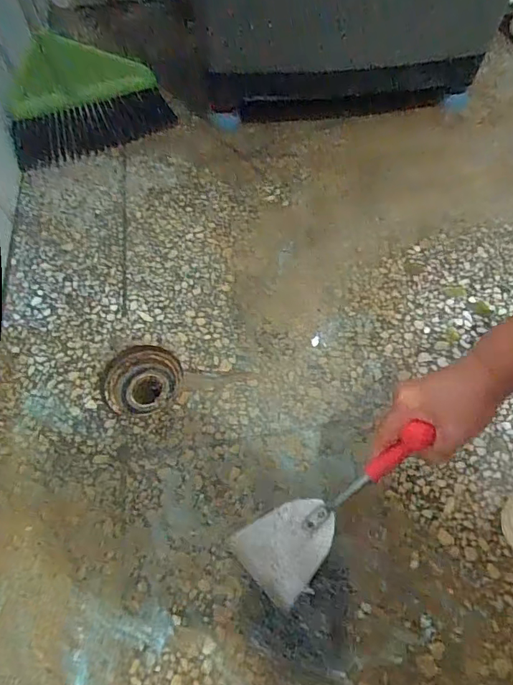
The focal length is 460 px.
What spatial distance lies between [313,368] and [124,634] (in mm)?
372

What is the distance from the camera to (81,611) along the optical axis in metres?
0.479

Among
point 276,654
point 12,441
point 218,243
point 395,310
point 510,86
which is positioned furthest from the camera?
point 510,86

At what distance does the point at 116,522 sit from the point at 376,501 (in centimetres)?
29.7

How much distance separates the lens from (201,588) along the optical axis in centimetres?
48.7

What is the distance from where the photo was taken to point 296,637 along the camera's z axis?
454 millimetres

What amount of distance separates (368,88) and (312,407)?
2.091 feet

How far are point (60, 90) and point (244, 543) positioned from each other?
0.801m

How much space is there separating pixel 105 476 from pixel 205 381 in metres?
0.171

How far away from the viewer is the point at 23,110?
792mm

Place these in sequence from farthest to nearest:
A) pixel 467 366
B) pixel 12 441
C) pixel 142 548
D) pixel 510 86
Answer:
pixel 510 86, pixel 12 441, pixel 142 548, pixel 467 366

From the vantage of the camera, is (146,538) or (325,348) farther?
(325,348)

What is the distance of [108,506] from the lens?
0.536m

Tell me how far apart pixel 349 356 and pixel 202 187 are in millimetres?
426

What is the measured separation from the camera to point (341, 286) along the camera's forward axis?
0.700m

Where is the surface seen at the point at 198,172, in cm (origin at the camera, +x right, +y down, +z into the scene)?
(-10.8, -31.7, 86.9)

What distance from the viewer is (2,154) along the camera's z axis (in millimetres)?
795

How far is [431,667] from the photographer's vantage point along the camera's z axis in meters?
0.444

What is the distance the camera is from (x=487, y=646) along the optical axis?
0.453m

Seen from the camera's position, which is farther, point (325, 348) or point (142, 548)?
point (325, 348)

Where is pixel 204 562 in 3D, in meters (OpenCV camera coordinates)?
(-0.056, 0.238, 0.499)

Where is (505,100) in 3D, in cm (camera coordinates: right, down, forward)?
(51.3, -49.9, 95.5)

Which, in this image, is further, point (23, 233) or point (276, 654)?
point (23, 233)
